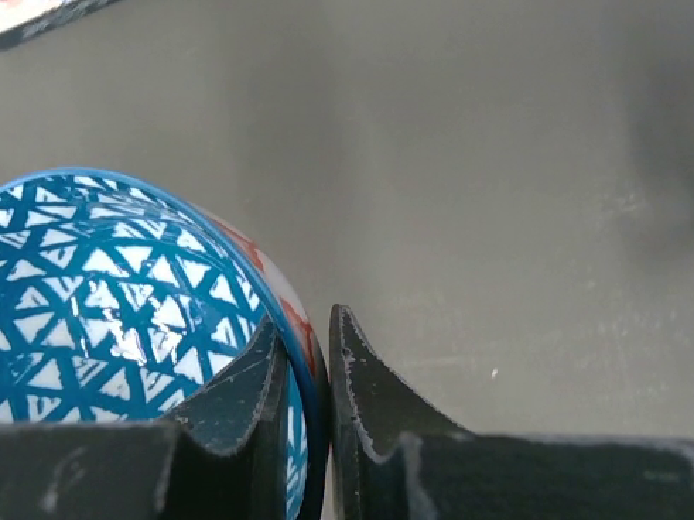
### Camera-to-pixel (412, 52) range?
About 0.272 metres

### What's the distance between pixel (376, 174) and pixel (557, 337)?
About 0.124 metres

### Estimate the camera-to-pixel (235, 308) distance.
About 0.168 metres

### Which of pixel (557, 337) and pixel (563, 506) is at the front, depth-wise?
Pixel (563, 506)

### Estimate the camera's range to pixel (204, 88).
About 0.298 metres

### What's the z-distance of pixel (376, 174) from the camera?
About 0.288 metres

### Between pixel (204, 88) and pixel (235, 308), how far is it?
About 0.175 metres

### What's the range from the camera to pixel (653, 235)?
About 0.266 metres

